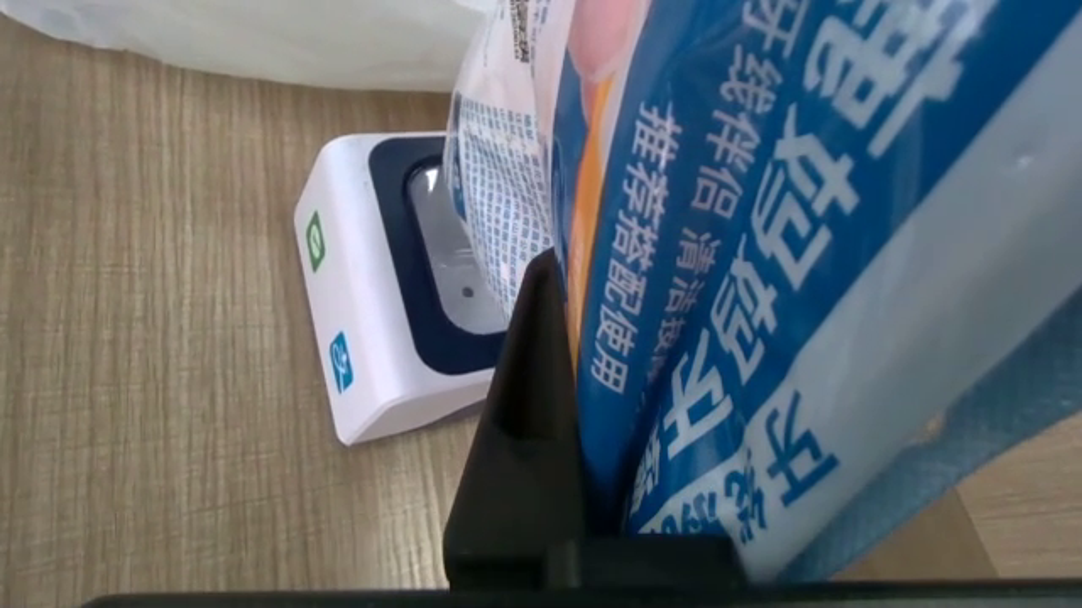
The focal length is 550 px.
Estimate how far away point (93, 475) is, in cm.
15.8
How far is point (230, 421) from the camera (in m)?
0.181
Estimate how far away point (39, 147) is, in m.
0.186
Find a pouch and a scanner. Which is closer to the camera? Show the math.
Pouch: pixel (761, 254), depth ≈ 5.7 cm
Scanner: pixel (389, 287), depth ≈ 16.8 cm
Comparison: 5.7 < 16.8
Closer: pouch
